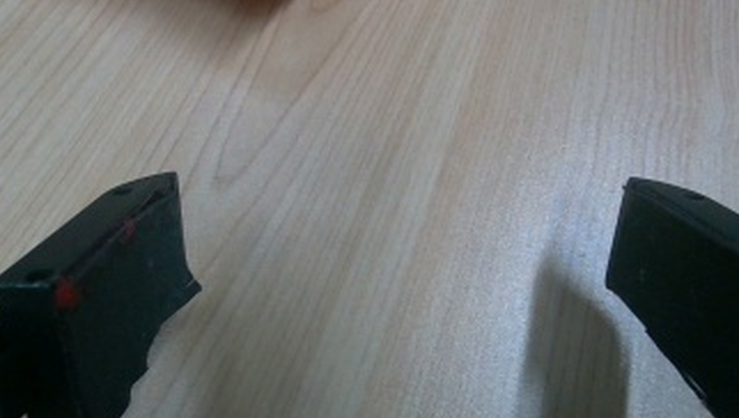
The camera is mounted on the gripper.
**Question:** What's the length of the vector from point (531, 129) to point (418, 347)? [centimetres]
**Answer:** 6.1 centimeters

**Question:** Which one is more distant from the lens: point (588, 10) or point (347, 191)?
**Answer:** Point (588, 10)

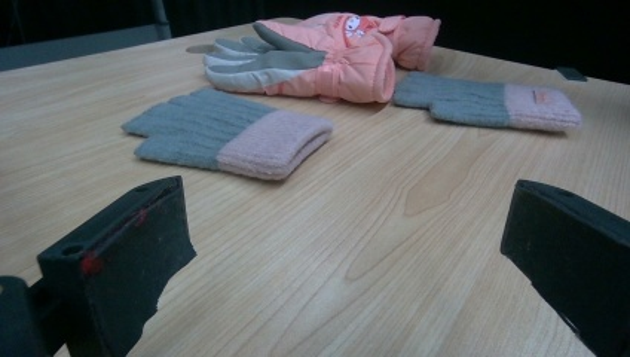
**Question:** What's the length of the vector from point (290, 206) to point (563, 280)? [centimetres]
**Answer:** 14.3 centimeters

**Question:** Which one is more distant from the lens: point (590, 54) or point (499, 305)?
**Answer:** Point (590, 54)

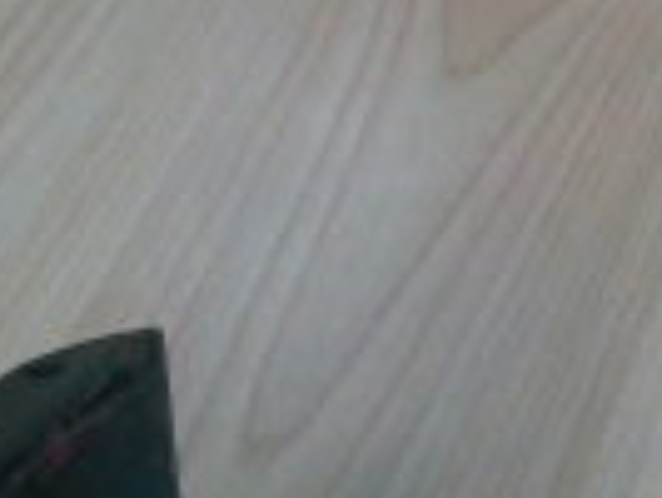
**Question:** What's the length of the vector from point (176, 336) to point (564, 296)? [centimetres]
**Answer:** 4.7 centimeters

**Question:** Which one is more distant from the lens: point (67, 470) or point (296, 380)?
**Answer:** Point (296, 380)

